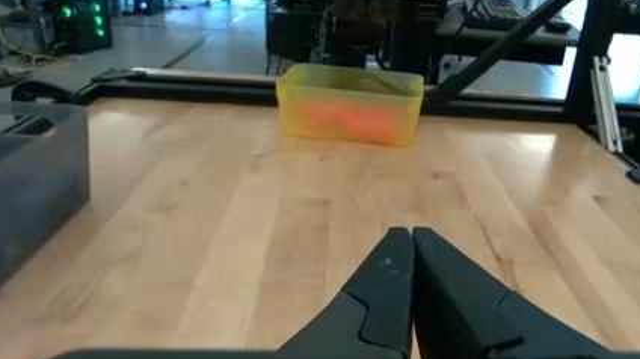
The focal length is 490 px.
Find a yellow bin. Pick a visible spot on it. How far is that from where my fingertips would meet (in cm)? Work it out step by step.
Where the fingertips would meet: at (408, 258), depth ≈ 11.0 cm
Yellow bin: at (347, 104), depth ≈ 57.9 cm
Ahead = object depth − fingertip depth = 57.9 − 11.0 = 46.9 cm
Right of the fingertips ≈ -2.9 cm
Down from the fingertips ≈ -9.9 cm
Total distance = √(ahead² + right² + down²) = √(46.9² + (-2.9)² + (-9.9)²) = 48.0 cm
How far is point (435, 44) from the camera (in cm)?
112.9
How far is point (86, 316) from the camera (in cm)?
31.0
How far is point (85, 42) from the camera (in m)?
4.151
